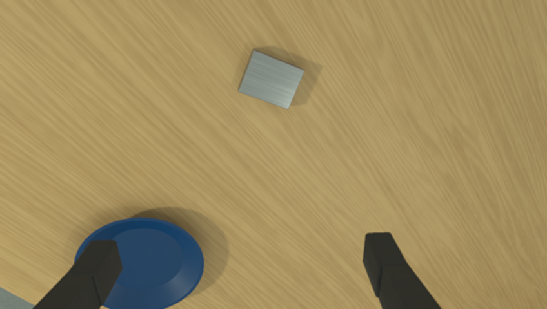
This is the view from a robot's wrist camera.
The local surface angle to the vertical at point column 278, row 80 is 90°.
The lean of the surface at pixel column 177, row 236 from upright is 56°.
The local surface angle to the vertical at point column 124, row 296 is 56°.
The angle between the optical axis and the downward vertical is 27°.
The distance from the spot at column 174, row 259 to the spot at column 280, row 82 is 27.0 centimetres.
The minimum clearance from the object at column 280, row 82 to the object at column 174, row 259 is 17.6 centimetres.
